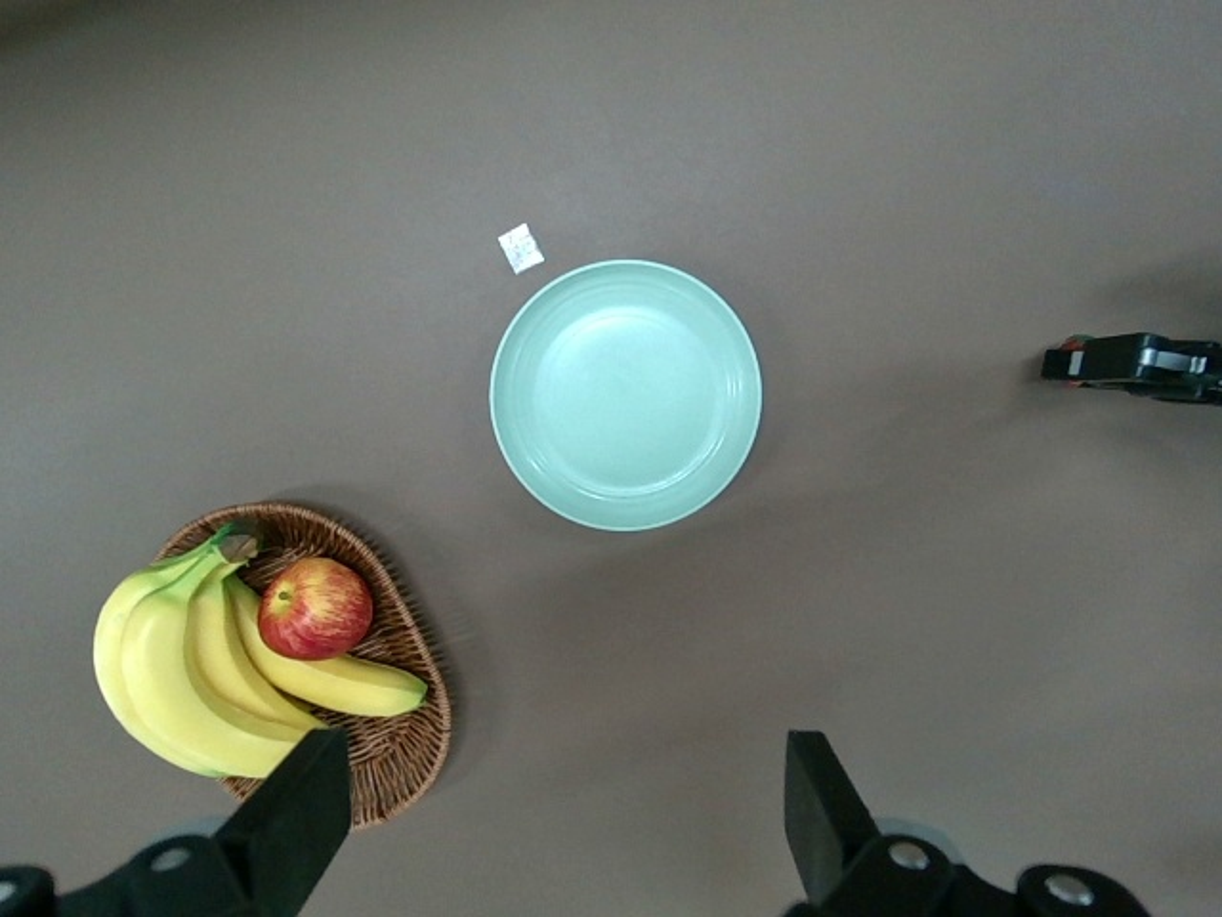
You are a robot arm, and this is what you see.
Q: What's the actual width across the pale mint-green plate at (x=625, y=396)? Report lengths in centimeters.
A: Roughly 19.8 centimeters
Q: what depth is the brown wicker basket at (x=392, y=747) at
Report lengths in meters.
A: Roughly 0.605 meters
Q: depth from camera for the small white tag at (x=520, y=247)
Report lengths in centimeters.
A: Roughly 54.2 centimeters
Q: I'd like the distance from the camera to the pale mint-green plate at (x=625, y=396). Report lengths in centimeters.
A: Roughly 55.7 centimeters
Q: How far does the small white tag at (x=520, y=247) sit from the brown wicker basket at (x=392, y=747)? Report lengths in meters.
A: Roughly 0.412 meters
